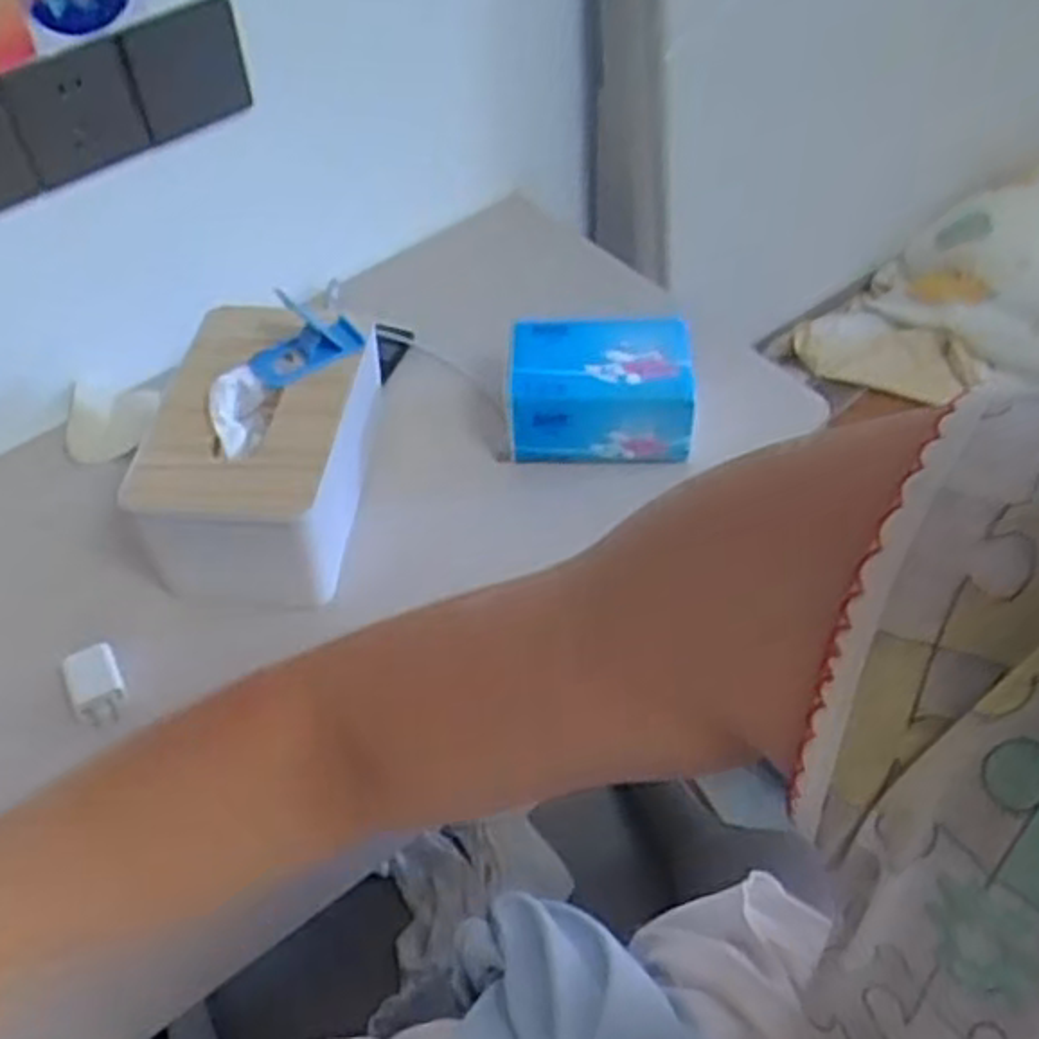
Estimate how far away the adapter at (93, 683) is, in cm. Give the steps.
Opposite edges: (82, 649), (106, 722)
Real size: about 5.0 cm
Size in pixels = sqrt((106 - 82)^2 + (722 - 649)^2) = 77 px
Focal length: about 1110 px
Distance = focal length * real size / size in pixels = 1110 * 5.0 / 77 = 72.1 cm
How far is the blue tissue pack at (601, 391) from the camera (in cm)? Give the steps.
Opposite edges: (506, 390), (696, 390)
Real size: about 14.5 cm
Size in pixels = 696 - 506 = 190 px
Distance = focal length * real size / size in pixels = 1110 * 14.5 / 190 = 84.7 cm
